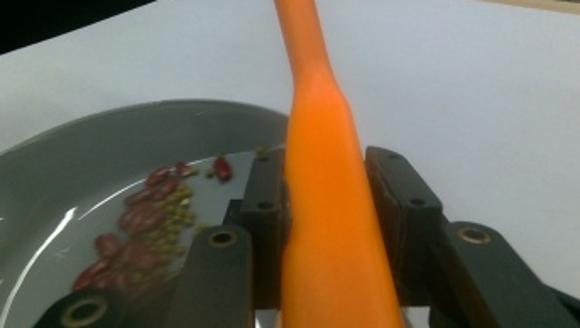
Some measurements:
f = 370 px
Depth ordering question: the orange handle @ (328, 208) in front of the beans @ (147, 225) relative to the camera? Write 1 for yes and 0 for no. 1
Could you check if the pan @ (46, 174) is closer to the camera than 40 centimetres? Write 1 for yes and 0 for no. 1
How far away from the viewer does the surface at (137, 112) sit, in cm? Looks like 19.2 centimetres.
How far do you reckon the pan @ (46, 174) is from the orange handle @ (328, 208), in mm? Roughly 154 millimetres.
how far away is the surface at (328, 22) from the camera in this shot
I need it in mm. 343 millimetres from the camera.
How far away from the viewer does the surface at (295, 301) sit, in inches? About 2.7 inches from the camera.
